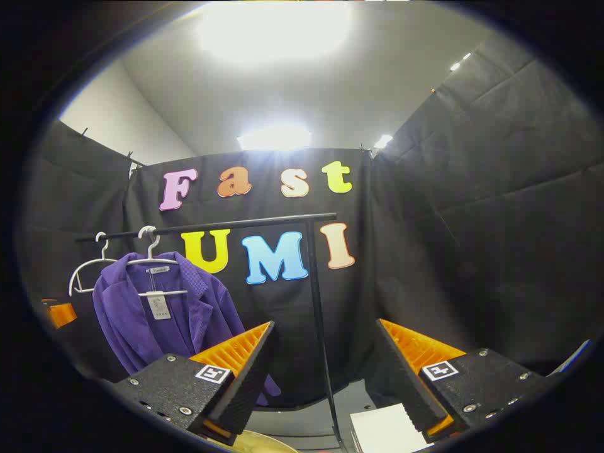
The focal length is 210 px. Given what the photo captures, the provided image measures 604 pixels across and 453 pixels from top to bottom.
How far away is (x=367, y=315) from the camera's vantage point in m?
1.07

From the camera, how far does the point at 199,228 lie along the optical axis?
16.82 inches

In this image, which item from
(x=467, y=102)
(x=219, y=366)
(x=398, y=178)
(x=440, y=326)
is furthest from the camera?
(x=398, y=178)

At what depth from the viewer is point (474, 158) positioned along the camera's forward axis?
44.8 centimetres

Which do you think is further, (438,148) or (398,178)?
(398,178)

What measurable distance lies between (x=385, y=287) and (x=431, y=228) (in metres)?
0.47

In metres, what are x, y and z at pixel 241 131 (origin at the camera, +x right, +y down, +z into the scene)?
(-1.004, -1.726, 2.816)

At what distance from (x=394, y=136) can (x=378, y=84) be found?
1.71m

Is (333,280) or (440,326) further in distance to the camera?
(333,280)

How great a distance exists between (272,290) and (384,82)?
2.81 metres

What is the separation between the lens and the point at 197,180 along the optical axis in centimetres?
125.8

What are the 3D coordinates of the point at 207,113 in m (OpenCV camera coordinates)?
(-1.370, -1.769, 2.175)

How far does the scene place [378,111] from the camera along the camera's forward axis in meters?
2.40

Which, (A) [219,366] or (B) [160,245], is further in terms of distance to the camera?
(B) [160,245]

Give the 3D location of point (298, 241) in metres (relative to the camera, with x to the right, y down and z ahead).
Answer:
(-0.021, 0.103, 1.183)

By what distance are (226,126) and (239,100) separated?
64.8cm

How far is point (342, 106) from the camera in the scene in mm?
2344

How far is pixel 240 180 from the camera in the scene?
129.5 cm

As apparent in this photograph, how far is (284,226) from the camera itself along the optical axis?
1213 mm

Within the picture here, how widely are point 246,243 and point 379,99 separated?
269.8 centimetres

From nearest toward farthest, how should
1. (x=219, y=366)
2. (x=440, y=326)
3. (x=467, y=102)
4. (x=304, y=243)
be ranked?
(x=219, y=366) < (x=467, y=102) < (x=440, y=326) < (x=304, y=243)

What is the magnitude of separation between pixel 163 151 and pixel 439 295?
3.15m

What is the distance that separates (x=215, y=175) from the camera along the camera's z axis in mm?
1289
